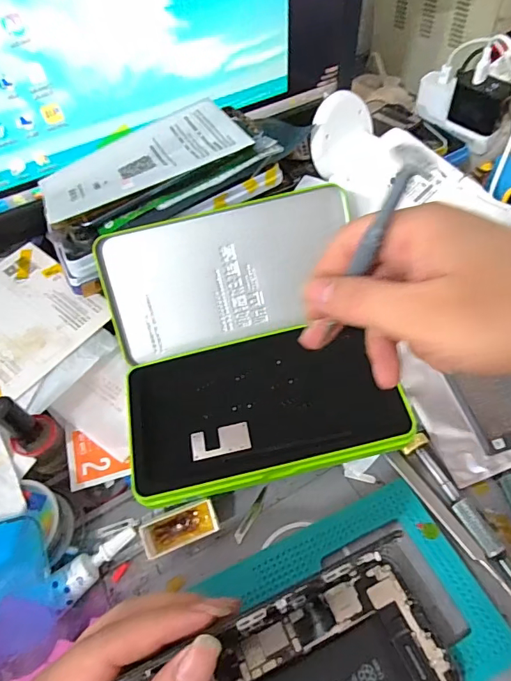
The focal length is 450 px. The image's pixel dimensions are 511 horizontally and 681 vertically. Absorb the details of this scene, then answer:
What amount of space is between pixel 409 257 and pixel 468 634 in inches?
8.42

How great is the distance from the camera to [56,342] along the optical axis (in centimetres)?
35.0

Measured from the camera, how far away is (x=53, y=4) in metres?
0.300

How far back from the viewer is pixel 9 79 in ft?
1.058

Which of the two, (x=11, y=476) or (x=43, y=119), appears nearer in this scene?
(x=11, y=476)

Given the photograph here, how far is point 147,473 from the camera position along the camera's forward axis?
0.958ft

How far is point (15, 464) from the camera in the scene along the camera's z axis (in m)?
0.297

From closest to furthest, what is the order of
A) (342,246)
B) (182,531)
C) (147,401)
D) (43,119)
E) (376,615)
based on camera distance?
(342,246) < (376,615) < (182,531) < (147,401) < (43,119)

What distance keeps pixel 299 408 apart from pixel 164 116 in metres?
0.281

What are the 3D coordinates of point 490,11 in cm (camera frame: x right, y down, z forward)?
(24.4, -34.2, 46.6)

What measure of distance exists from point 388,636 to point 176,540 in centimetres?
13.5

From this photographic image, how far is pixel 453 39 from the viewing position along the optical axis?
0.517 metres

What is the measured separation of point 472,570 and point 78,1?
0.446 metres

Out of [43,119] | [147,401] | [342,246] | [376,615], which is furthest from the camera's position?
[43,119]

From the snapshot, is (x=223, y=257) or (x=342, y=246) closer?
(x=342, y=246)

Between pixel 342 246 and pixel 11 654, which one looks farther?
pixel 11 654

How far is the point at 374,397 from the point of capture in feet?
1.000

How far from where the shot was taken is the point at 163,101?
38.5cm

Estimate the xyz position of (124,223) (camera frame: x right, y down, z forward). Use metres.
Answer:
(-0.103, -0.092, 0.352)

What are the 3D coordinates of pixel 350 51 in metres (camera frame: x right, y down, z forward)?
(0.091, -0.276, 0.429)

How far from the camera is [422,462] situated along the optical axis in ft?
0.997

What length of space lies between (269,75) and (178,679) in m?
0.453

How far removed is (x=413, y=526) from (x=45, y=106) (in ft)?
1.320
